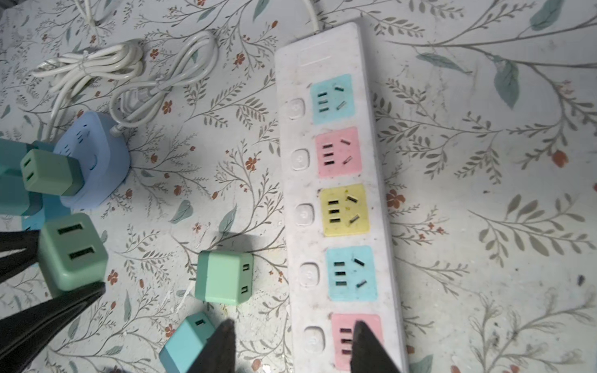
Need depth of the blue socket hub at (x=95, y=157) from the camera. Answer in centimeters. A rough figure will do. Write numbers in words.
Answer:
Thirty-two centimetres
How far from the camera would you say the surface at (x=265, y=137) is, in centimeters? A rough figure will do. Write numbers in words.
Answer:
Twenty-seven centimetres
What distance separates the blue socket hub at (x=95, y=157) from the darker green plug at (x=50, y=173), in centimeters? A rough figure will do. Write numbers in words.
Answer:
Four centimetres
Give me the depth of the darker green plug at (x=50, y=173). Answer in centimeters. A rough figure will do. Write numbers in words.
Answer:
Twenty-nine centimetres
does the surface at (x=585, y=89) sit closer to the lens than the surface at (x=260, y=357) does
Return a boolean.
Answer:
True
